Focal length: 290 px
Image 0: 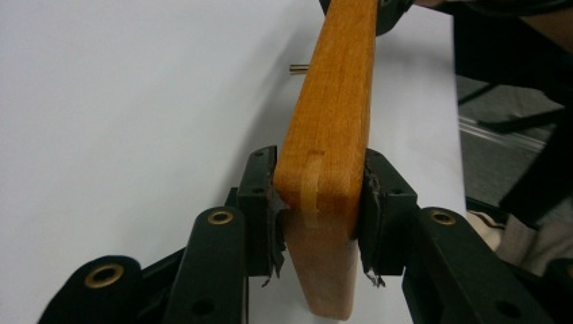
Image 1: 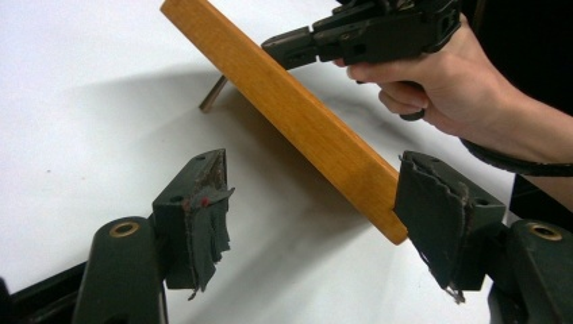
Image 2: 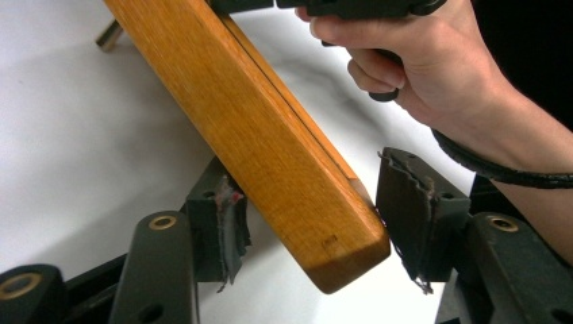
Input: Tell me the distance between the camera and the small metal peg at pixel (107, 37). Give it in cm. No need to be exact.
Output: around 15 centimetres
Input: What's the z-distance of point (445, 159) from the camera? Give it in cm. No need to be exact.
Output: around 29 centimetres
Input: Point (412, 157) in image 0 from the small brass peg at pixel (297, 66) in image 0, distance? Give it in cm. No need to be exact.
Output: around 14 centimetres
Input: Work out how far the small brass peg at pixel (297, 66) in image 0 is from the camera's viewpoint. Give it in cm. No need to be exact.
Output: around 29 centimetres
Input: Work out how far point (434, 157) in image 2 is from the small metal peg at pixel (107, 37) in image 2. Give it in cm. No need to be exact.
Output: around 28 centimetres
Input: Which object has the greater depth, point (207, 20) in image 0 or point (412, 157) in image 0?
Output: point (207, 20) in image 0
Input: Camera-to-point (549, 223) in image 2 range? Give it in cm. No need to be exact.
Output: around 23 centimetres
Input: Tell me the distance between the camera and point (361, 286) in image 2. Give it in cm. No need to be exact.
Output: around 16 centimetres
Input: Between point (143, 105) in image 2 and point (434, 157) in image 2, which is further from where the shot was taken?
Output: point (434, 157) in image 2
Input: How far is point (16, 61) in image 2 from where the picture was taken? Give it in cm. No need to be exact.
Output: around 13 centimetres
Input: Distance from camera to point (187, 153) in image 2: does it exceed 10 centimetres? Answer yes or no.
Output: yes
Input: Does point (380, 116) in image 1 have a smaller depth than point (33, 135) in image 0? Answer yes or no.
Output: no
